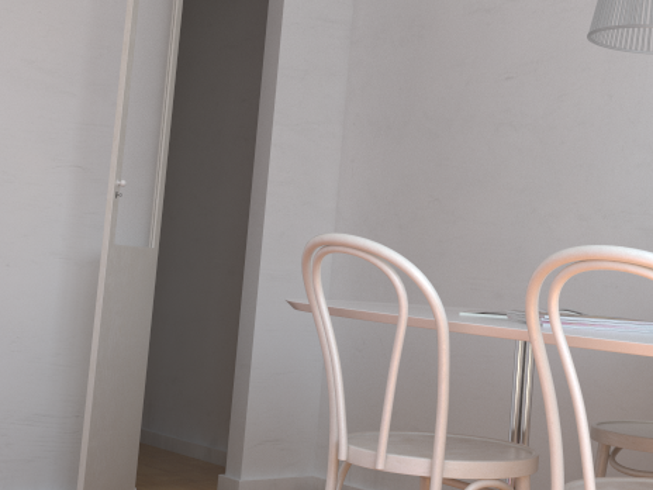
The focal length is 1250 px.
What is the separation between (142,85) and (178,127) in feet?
5.66

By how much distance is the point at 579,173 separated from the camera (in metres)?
3.93

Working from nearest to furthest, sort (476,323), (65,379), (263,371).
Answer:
(476,323), (65,379), (263,371)

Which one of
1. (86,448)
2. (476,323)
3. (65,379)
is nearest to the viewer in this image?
(476,323)

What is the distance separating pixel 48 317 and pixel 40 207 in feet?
1.17

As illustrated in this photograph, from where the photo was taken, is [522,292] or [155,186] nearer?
[522,292]

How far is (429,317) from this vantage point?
2445 millimetres

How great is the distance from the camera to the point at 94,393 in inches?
157

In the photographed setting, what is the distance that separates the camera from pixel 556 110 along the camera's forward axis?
13.2 feet

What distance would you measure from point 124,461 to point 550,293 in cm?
261

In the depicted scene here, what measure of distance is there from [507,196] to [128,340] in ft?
4.38

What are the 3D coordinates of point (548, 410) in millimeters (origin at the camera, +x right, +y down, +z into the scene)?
(365, 273, 2055)

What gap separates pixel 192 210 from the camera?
5725 mm

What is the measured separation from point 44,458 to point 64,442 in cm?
8

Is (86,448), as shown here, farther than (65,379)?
No

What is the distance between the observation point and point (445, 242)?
440 cm

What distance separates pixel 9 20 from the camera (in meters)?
4.07

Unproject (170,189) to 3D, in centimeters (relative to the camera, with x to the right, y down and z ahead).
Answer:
(-71, -26, 589)

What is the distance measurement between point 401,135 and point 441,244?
0.47 m

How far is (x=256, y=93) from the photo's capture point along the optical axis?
540 centimetres

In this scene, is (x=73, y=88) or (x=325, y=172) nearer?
(x=73, y=88)

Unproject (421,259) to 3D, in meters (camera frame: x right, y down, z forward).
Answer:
(0.34, 0.05, 4.49)

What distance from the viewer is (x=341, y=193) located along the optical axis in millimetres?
4887
